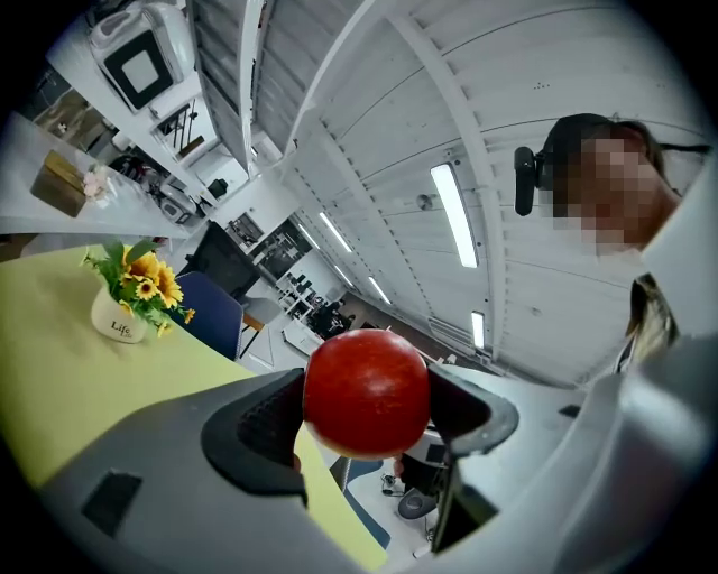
distance camera the apple 7 cm
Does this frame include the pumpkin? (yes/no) no
